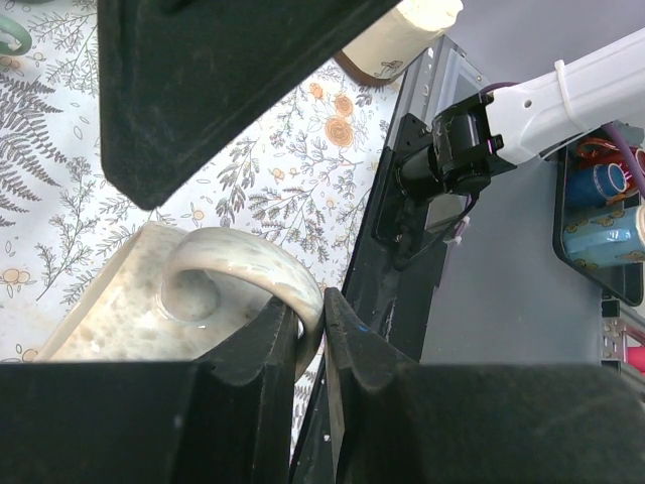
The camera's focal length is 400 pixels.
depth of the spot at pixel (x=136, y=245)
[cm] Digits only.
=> 13.0
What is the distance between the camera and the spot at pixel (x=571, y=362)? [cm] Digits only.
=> 60.6
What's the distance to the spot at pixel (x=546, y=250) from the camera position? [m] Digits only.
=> 0.639
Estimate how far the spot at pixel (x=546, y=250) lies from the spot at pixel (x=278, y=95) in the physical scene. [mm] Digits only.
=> 684
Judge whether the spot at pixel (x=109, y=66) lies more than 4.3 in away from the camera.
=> no
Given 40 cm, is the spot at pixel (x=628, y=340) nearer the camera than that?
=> no
